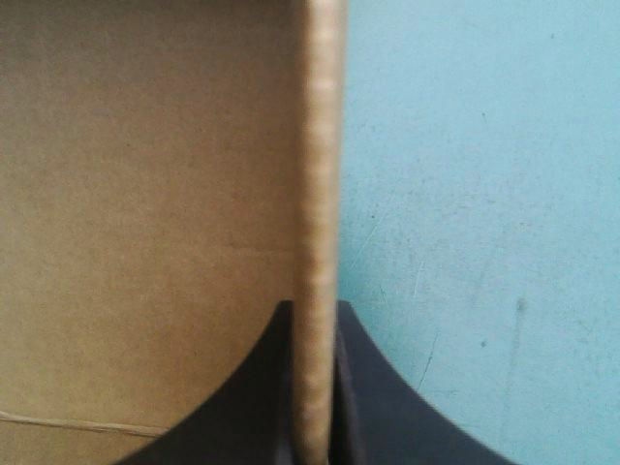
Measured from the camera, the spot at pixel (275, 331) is 10 centimeters away.
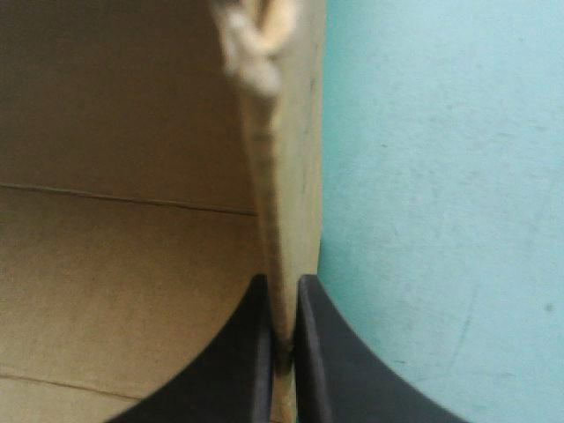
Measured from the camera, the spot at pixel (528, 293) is 21 centimeters away.
